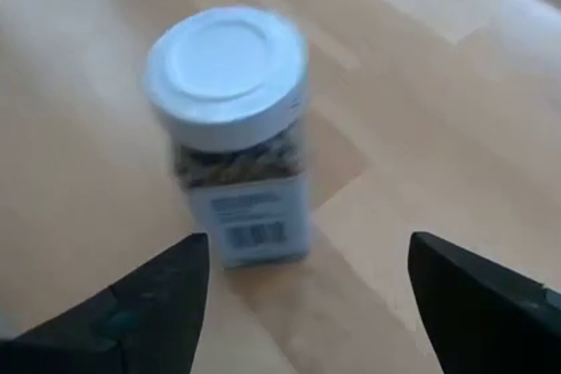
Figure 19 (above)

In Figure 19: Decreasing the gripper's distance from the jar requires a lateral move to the left.
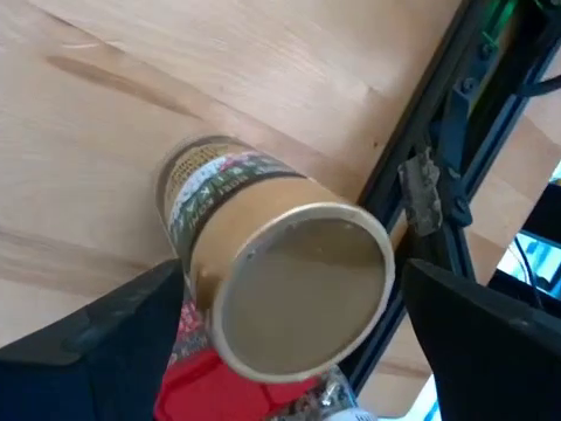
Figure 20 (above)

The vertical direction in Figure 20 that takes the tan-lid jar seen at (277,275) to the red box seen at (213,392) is down.
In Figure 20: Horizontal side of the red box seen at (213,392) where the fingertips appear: right
